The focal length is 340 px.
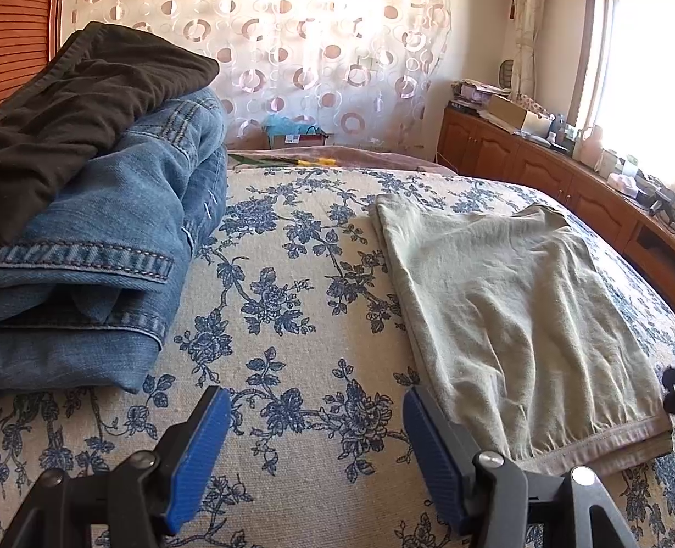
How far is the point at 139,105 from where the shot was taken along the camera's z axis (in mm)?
131

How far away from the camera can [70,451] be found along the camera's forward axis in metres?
0.09

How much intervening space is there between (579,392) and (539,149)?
1.64 m

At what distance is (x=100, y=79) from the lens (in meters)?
0.13

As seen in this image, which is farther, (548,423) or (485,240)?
(485,240)

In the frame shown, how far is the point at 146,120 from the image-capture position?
14.2 cm

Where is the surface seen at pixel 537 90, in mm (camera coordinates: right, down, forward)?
(1275, -1190, 1641)

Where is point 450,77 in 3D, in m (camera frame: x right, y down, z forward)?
(0.756, -1.309, 1.876)

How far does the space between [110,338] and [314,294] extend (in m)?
0.12

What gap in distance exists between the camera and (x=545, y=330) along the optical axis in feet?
0.61

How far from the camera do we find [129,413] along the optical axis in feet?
0.39

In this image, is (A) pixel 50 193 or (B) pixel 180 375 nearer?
(A) pixel 50 193

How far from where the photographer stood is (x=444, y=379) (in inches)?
5.77

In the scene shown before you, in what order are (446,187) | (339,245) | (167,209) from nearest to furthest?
(167,209)
(339,245)
(446,187)

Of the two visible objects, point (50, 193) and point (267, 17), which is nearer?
point (50, 193)

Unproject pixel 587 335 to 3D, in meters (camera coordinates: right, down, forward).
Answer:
(0.175, 0.038, 0.184)

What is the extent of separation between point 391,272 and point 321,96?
1905 millimetres

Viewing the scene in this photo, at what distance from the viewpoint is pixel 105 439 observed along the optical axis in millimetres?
105

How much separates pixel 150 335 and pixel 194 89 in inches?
6.57

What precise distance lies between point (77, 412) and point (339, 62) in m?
2.06

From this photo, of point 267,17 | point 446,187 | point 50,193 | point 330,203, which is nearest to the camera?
point 50,193

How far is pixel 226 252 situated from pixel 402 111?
6.738 ft

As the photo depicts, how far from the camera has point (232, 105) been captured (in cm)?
168.6
